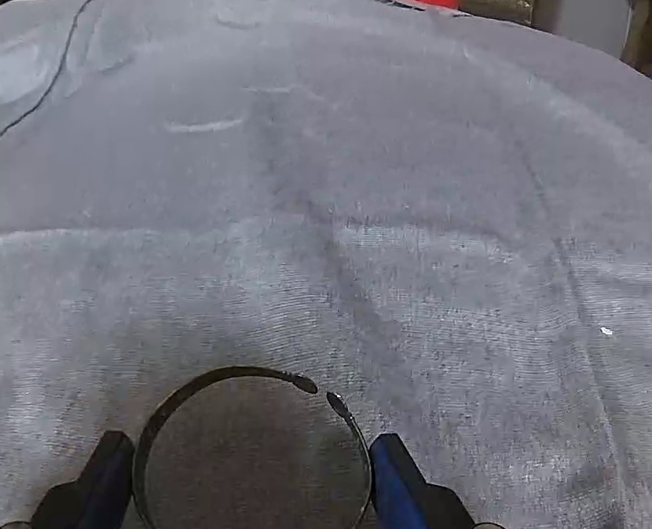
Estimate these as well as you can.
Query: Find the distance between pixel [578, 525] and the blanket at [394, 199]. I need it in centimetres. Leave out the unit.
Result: 17.6
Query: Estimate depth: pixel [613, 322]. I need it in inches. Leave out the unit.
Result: 7.7
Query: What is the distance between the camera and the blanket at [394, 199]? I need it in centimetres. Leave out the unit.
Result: 25.0
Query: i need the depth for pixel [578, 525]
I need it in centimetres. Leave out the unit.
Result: 12.9
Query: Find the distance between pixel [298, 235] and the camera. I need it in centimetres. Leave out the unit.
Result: 22.8
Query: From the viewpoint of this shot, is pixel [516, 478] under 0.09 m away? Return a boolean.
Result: false
